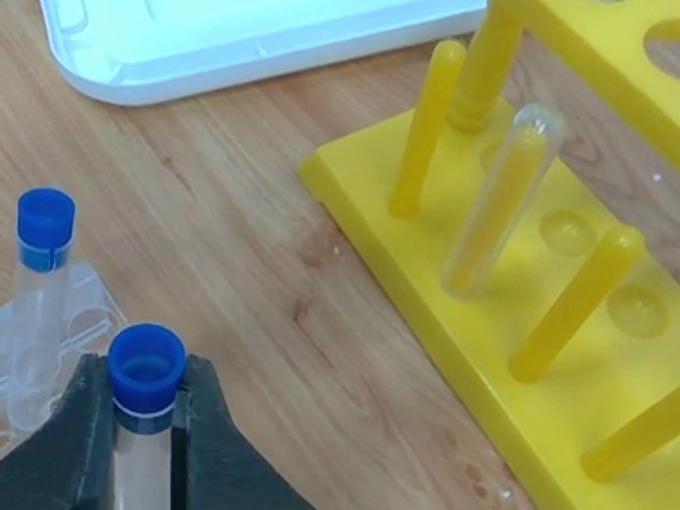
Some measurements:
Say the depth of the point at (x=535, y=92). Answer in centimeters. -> 31.6 cm.
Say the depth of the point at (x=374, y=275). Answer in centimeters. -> 26.2 cm.
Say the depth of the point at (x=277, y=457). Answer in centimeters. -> 22.5 cm.
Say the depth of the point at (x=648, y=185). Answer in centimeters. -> 29.7 cm.
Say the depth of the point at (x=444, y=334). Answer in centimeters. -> 24.2 cm.
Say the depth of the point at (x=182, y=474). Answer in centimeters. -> 8.9 cm.
